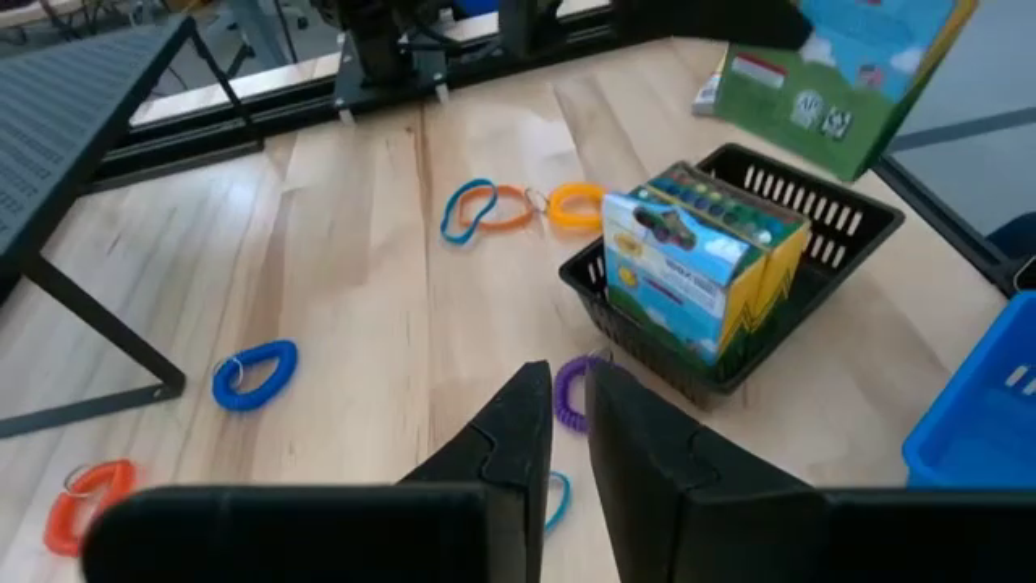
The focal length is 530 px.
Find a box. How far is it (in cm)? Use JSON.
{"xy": [703, 242], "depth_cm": 21.3}
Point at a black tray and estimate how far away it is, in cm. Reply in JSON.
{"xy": [858, 221], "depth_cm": 28.9}
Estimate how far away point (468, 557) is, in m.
0.04
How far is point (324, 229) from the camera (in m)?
0.45
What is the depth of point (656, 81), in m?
0.51
